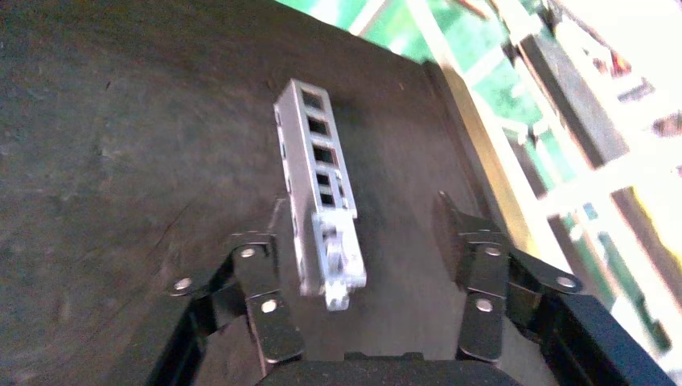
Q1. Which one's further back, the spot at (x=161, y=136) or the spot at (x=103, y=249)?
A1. The spot at (x=161, y=136).

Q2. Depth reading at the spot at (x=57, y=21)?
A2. 6.8 inches.

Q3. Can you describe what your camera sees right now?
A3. A long, silvery part with a row of rectangular openings rests on a dark, worn-looking surface, with the black jaws of a gripper in the foreground. Past the surface's edge at the upper right there is a green area crossed by pale bars, along with some blurry clutter.

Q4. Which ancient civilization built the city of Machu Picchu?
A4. The Inca built Machu Picchu.

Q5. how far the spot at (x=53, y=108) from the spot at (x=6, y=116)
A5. 0.6 inches.

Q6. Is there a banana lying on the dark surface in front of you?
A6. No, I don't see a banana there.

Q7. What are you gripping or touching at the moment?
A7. Nothing; the jaws are open and empty.

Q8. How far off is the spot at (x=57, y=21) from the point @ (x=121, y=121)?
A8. 2.3 inches.

